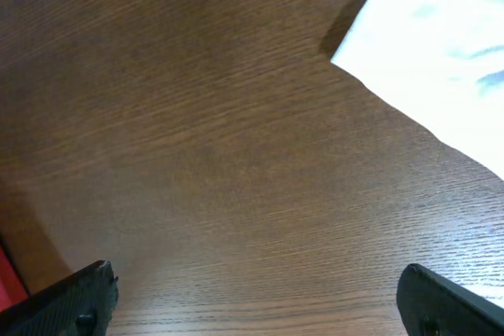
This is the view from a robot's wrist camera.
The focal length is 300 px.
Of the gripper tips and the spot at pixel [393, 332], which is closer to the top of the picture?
The gripper tips are closer to the top edge than the spot at pixel [393, 332].
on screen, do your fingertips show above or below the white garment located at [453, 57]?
In the frame, the fingertips are below the white garment located at [453, 57].
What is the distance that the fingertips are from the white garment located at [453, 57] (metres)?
About 0.168 metres straight-line.
